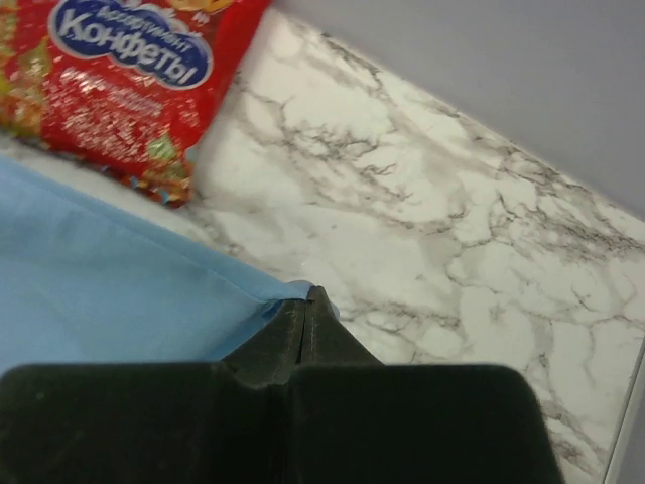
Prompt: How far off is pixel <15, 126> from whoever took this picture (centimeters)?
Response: Its depth is about 30.2 cm.

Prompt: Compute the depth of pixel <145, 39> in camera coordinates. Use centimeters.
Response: Looks like 31.4 cm.

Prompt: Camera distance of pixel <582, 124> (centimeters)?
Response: 34.0 cm.

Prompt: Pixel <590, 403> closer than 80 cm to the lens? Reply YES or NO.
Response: YES

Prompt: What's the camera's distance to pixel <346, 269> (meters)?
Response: Estimated at 0.347 m.

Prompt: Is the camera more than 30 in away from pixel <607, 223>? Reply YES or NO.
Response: NO

